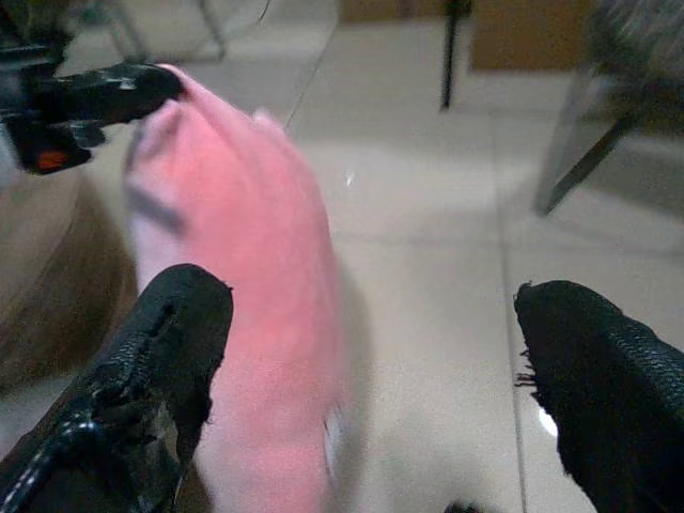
[request] Range to point column 47, row 258?
a) 6.9 in
b) 27.4 in
c) 10.9 in
d) 17.3 in
[reply] d) 17.3 in
[request] How much distance separates the camera from point column 466, row 393?
a) 46.8 in
b) 24.4 in
c) 89.8 in
d) 12.7 in
[reply] b) 24.4 in
[request] How far does point column 21, row 207 lie from the point of view of this shot?
a) 31.1 in
b) 55.5 in
c) 17.4 in
[reply] c) 17.4 in
[request] Which one is more in the foreground, point column 179, row 246 or point column 161, row 351?
a) point column 179, row 246
b) point column 161, row 351
[reply] b) point column 161, row 351
[request] How far off is point column 167, row 88 from whoever took this picture?
a) 2.9 in
b) 30.3 in
c) 13.8 in
d) 6.3 in
[reply] c) 13.8 in
